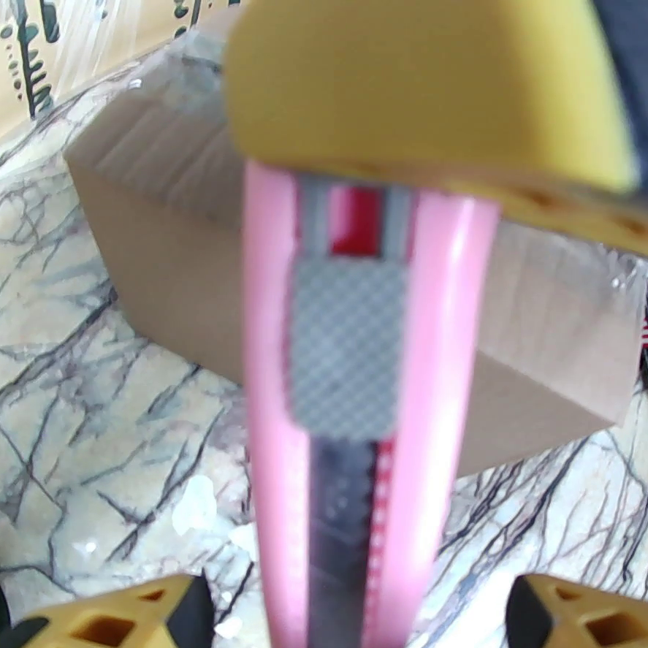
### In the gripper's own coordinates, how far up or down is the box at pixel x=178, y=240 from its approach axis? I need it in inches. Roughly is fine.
up: 2 in

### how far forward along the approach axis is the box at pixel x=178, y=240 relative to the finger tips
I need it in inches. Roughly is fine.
4 in

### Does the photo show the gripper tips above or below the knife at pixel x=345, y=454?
below

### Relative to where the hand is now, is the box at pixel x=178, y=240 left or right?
left

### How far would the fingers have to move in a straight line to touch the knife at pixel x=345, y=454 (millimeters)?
47 mm

